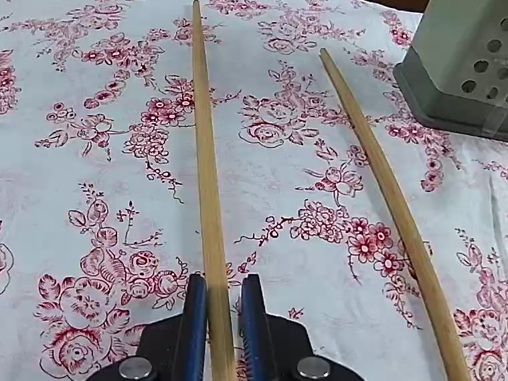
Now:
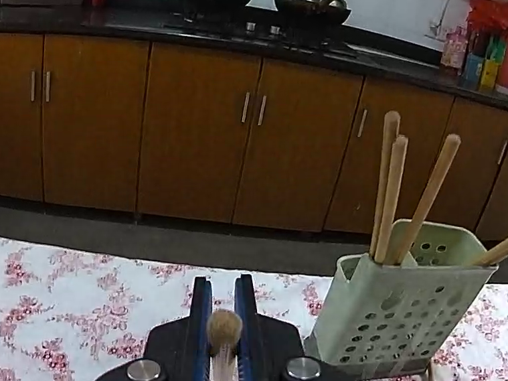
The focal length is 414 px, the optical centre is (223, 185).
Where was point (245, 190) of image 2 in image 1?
out of view
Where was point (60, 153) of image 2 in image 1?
out of view
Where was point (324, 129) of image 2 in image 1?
out of view
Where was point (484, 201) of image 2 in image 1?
out of view
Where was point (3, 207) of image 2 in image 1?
hidden
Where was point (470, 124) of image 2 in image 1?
out of view
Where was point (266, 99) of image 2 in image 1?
out of view
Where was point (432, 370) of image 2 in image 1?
out of view
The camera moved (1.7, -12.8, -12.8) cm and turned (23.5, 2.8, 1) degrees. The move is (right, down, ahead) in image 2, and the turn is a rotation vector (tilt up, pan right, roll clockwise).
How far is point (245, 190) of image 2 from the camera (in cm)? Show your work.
In image 1: out of view, so can't triangulate
Depth ≈ 160.0 cm
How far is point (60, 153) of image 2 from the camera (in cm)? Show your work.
In image 1: out of view, so can't triangulate
Depth ≈ 148.1 cm
